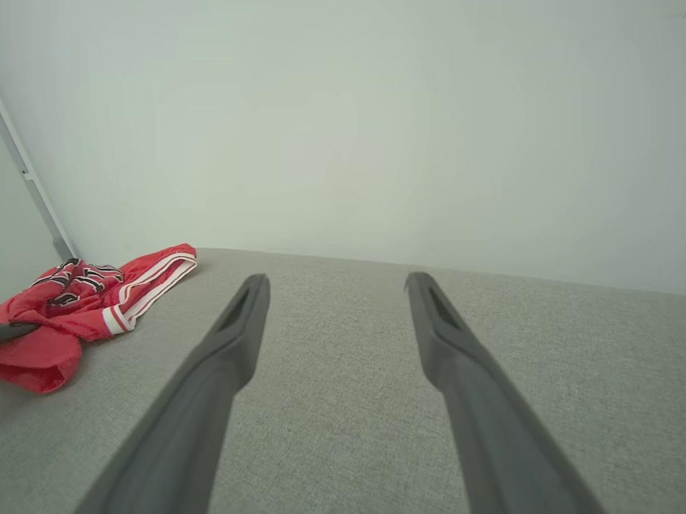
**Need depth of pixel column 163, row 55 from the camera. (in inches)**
Roughly 22.7 inches.

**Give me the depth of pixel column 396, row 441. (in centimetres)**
Roughly 19.5 centimetres.

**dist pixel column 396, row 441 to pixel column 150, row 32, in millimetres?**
Roughly 708 millimetres.

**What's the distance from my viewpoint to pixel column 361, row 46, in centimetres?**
Roughly 44.5 centimetres.

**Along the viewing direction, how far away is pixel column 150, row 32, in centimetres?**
Roughly 57.0 centimetres.

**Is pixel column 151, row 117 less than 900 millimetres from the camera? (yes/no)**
Yes.

